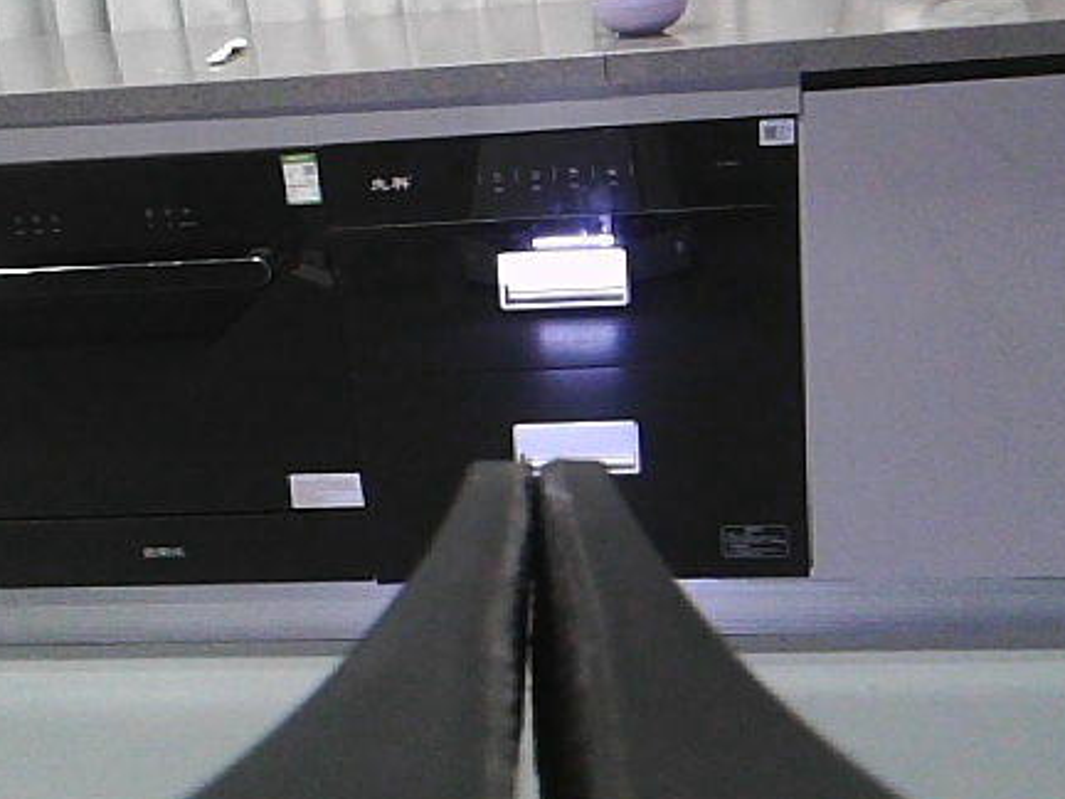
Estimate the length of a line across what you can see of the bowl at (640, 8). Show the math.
True size ≈ 10.9 cm
Endpoints: (595, 8), (684, 8)
Size in the image = 684 - 595 = 89 px
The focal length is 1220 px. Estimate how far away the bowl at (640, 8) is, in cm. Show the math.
Depth = focal length · true size / size in the image = 1220 · 10.9 / 89 = 149.4 cm
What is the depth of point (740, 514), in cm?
160.3
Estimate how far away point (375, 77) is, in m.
1.463
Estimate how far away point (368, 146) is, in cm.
150.1
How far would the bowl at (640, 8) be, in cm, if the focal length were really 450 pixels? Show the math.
Depth = focal length · true size / size in the image = 450 · 10.9 / 89 = 55.1 cm
